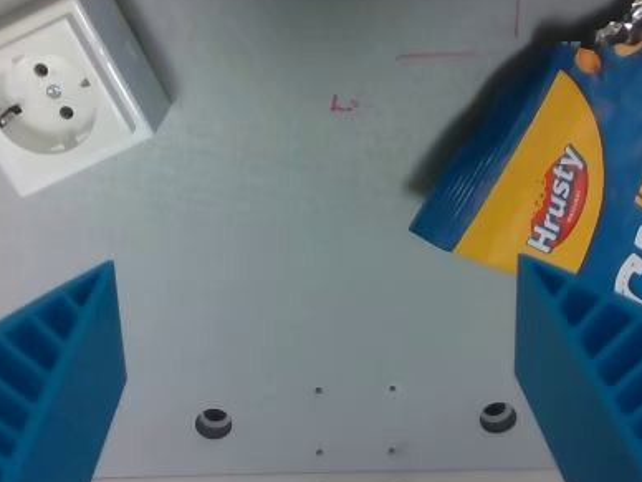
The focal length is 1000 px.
**Question:** Point to the grey table, then give the depth in inches. If something is missing from the image, reply NOT_FOUND.
**Answer:** [303, 184], 17.7 inches

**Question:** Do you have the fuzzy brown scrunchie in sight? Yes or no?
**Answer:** No.

**Question:** Pixel [416, 189] and the white wall socket: which of them is farther from the lens? If something is missing from the image, reply NOT_FOUND.
**Answer:** Pixel [416, 189].

**Question:** Taking 10 inches as the threshold, is pixel [290, 126] beyond it from the camera? Yes or no?
**Answer:** Yes.

